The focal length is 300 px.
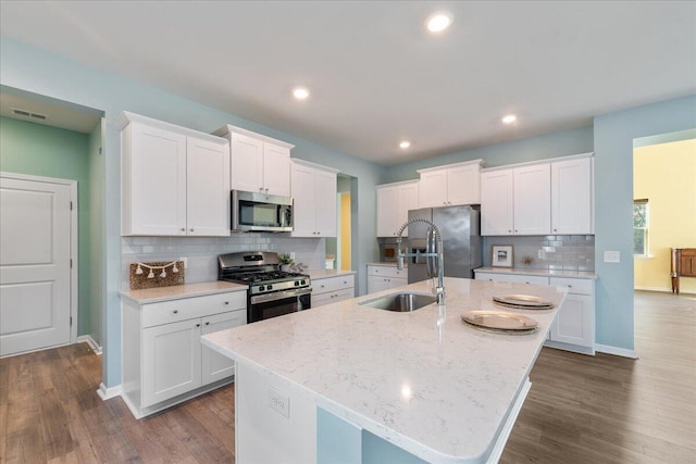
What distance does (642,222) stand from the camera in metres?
7.32

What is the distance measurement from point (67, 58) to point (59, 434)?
109 inches

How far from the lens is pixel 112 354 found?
259 centimetres

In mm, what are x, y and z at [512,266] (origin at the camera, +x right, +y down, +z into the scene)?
(2338, 494, 4312)

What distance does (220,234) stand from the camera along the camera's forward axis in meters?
3.00

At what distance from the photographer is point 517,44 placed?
86.7 inches

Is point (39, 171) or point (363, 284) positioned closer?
point (39, 171)

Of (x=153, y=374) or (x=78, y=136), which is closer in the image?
(x=153, y=374)

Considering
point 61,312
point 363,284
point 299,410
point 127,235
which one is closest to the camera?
point 299,410

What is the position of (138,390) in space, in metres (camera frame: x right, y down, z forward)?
(-1.55, 1.18, 2.25)

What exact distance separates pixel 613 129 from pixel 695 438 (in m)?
2.97

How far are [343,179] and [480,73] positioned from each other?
3758 mm

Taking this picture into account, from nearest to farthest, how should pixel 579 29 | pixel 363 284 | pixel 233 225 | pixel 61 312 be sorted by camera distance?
pixel 579 29 → pixel 233 225 → pixel 61 312 → pixel 363 284

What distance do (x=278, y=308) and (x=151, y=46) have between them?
7.80ft

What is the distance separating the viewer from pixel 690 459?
5.89 ft

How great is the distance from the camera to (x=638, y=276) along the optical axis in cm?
732

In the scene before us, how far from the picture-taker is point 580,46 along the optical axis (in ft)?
7.27

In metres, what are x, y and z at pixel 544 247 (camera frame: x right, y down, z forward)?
(2.67, 0.21, 4.13)

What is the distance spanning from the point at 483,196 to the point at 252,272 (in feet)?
10.7

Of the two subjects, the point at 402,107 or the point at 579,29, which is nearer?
the point at 579,29

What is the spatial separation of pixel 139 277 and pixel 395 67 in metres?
2.83

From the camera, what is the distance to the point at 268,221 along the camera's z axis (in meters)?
3.36

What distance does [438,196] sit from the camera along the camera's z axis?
4676 mm
